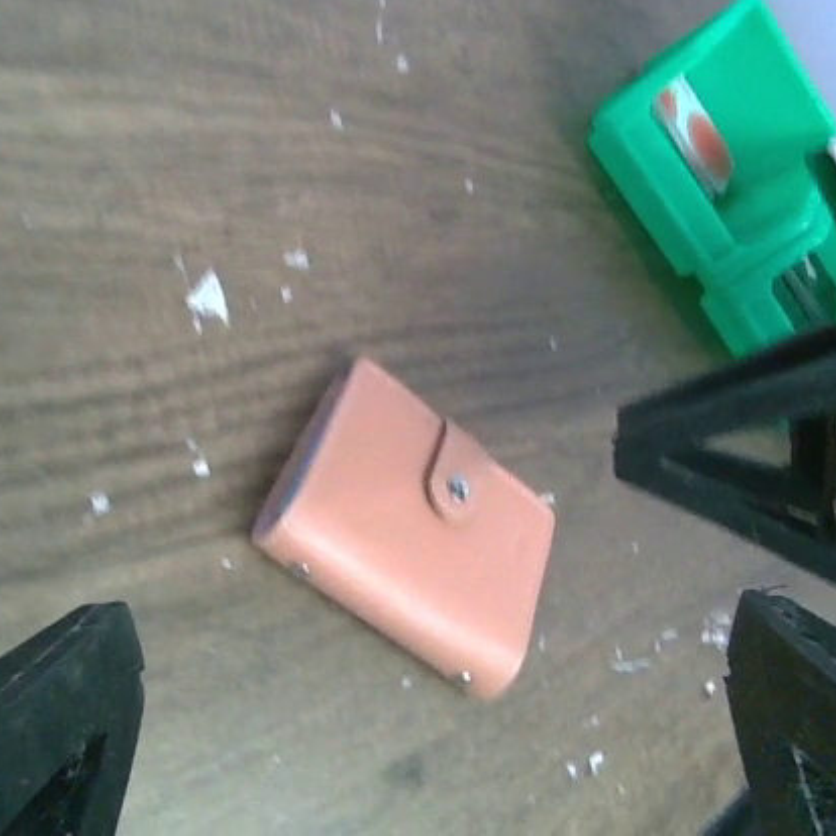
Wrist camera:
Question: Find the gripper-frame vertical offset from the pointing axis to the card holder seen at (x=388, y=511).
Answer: 8.5 centimeters down

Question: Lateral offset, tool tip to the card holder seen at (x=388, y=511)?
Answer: 1.4 centimeters left

